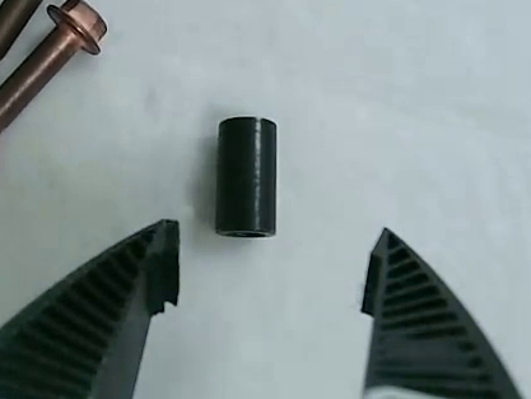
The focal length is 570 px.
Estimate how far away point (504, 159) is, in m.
0.188
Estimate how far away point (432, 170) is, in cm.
18.5
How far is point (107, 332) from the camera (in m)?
0.098
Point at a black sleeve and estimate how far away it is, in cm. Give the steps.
Pixel: (248, 175)
Opposite edges: (245, 116), (245, 236)
Apparent span = 236 - 116 = 120 px
Physical span: about 3.5 cm
Depth = focal length * physical span / apparent span = 570 * 3.5 / 120 = 16.6 cm
